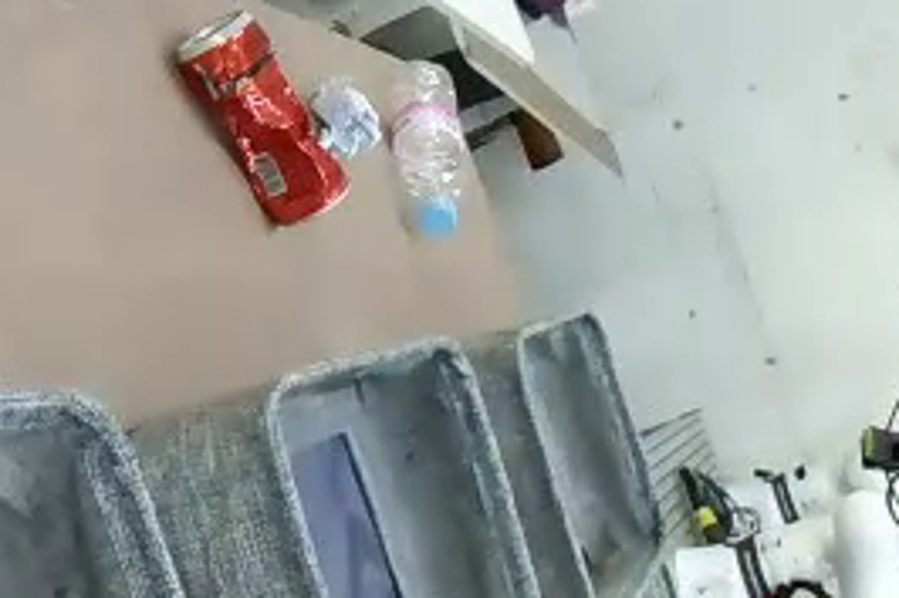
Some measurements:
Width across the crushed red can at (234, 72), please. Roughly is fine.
5 centimeters
